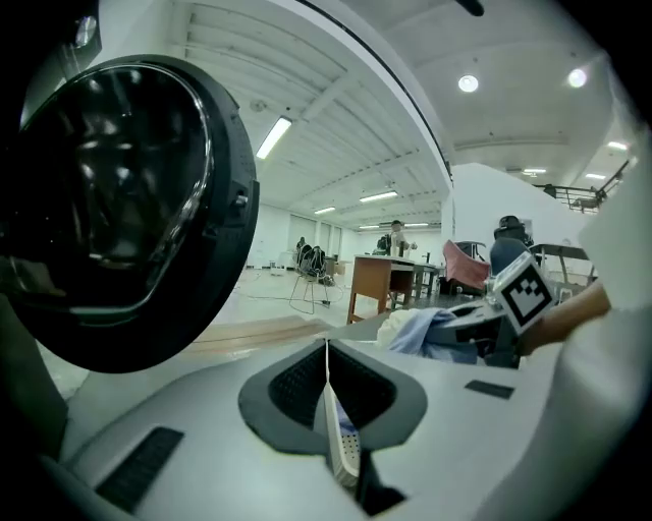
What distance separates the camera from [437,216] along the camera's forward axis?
16.576 ft

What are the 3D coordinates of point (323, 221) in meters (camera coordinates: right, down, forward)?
(-0.042, -1.746, 6.036)

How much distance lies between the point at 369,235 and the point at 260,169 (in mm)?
4604

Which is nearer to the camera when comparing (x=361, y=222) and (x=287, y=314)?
(x=287, y=314)

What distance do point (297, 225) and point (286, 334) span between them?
534.4cm

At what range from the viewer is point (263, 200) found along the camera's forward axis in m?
5.599

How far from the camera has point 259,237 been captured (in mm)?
5601

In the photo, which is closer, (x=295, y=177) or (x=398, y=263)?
(x=398, y=263)

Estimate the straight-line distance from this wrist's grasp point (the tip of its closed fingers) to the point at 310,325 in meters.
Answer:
1.141

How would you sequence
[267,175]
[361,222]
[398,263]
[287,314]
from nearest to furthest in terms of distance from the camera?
[398,263] < [287,314] < [267,175] < [361,222]

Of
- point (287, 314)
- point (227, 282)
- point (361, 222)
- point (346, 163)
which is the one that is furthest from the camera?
point (361, 222)

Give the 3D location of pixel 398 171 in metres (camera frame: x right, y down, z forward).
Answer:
(1.780, -2.243, 3.151)

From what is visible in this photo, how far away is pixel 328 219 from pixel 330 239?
2.726 ft

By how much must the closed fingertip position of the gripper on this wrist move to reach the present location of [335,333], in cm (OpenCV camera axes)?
(5.3, 32.3, 69.1)

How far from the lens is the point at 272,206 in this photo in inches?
225.75

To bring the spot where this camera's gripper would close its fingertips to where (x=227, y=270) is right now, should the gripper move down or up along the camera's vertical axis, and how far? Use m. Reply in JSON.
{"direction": "up", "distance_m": 0.046}

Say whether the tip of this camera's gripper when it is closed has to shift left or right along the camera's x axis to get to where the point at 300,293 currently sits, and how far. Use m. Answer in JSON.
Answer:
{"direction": "left", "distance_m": 0.480}

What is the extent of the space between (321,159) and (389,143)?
1.536m

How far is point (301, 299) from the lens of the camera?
2501 mm

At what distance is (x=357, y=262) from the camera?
4.869 ft

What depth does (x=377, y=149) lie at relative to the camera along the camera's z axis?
257.7 cm

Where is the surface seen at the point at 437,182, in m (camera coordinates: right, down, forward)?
(2.644, -1.929, 2.876)

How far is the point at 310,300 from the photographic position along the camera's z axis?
97.51 inches

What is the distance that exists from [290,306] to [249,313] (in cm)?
59.7

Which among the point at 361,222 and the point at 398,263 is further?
the point at 361,222

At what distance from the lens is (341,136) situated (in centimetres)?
236.6

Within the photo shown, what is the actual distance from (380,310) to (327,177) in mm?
3999
